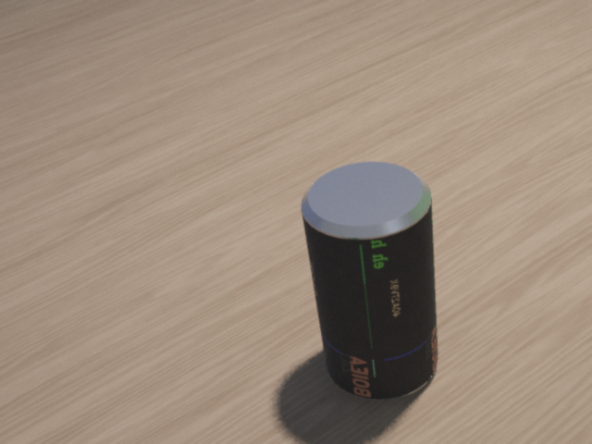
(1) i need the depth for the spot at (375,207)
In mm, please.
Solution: 380 millimeters
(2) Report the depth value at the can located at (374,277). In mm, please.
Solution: 382 millimeters
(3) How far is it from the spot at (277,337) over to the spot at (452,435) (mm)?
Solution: 130 millimeters
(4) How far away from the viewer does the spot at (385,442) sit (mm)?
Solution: 415 millimeters
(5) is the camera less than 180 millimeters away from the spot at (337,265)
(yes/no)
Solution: No
